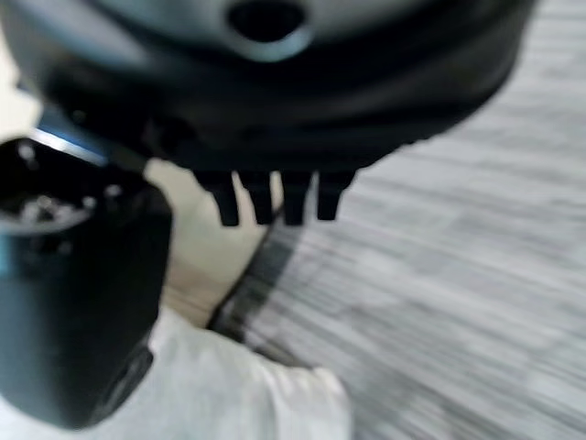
> What's the distance to pixel (297, 95) from the camera position in centimetres?
5.1cm
> Say which is more distant from the camera: pixel (94, 209) or pixel (98, 418).
Pixel (98, 418)
> What's the as-the-crow-flies distance from pixel (94, 209) to pixel (98, 418) in centimetres?
8.3cm
> What's the distance to pixel (323, 125) from the camera position in centimetres?
5.9cm
> is pixel (59, 214) nearer to camera compared to pixel (157, 268)
Yes or no?
Yes
> dist pixel (323, 125) to pixel (206, 159) in centimetres?
3.4cm
> Tell me the distance between pixel (59, 214) and pixel (297, 95). Use centimetres.
5.6cm
